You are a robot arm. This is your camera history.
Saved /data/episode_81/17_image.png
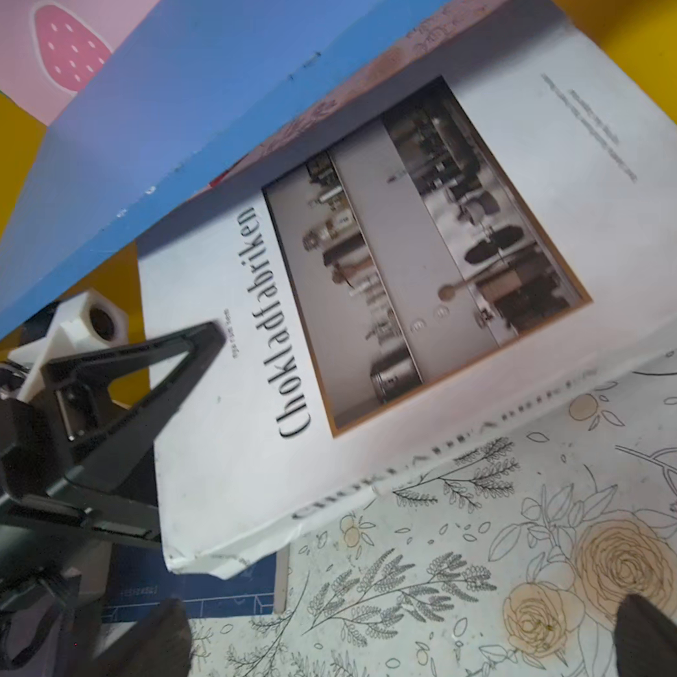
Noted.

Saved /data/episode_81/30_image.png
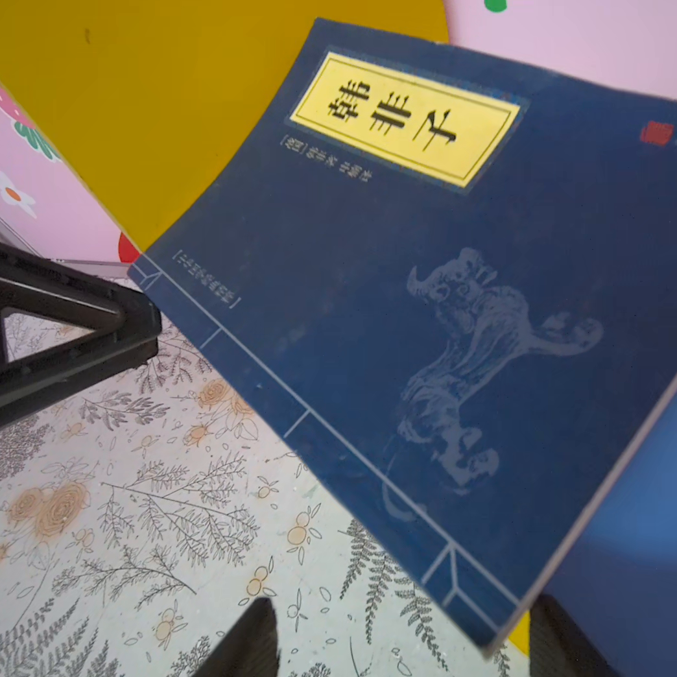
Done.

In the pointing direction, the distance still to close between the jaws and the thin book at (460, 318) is 0.045 m.
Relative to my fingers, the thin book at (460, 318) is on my right.
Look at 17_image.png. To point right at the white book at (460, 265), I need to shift 0.024 m right and 0.047 m up.
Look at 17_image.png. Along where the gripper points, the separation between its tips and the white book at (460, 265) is 0.105 m.
